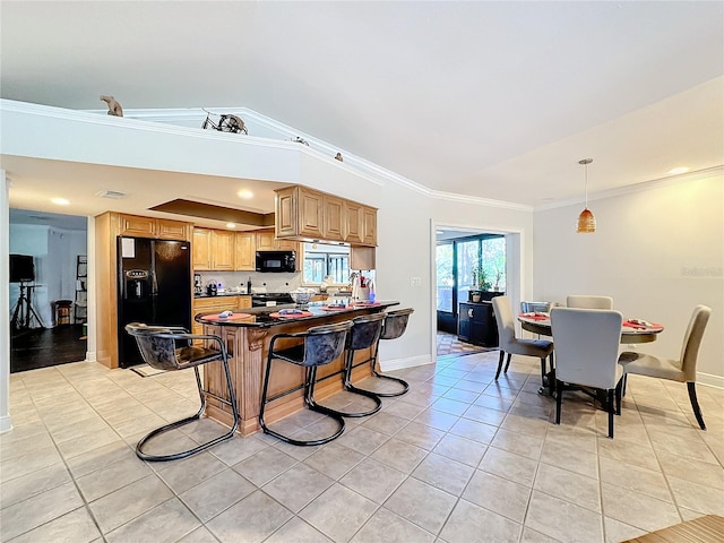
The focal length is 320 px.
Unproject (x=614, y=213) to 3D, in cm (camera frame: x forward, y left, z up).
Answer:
(455, -365, 84)

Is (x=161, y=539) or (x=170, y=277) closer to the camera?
(x=161, y=539)

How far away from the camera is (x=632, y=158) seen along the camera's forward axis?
133 inches

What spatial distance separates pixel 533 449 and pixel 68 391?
4.57 metres

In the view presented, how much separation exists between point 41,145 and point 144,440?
2.26 m

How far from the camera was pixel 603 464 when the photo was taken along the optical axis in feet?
7.00

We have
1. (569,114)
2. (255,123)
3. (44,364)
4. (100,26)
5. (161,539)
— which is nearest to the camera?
(161,539)

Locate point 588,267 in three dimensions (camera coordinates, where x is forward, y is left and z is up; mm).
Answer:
(4863, -3493, 61)

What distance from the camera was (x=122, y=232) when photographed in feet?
14.1

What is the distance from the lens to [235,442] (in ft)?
7.89

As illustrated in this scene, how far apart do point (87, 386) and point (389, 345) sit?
11.7ft

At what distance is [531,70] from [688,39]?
77 cm

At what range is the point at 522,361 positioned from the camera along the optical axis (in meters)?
4.68

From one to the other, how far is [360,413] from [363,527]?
1.27 metres

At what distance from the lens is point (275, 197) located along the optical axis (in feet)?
10.2

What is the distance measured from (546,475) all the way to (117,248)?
17.3 ft

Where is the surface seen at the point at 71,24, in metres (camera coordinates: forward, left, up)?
(1.89, 1.74, 1.48)

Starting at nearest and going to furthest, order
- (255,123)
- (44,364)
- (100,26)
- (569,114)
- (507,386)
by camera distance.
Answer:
1. (100,26)
2. (569,114)
3. (255,123)
4. (507,386)
5. (44,364)

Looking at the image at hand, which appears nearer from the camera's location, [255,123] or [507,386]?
[255,123]

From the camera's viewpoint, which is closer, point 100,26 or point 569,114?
point 100,26

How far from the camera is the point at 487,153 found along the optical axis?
335 cm

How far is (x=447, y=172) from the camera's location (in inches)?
156

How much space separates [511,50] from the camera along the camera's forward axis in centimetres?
190
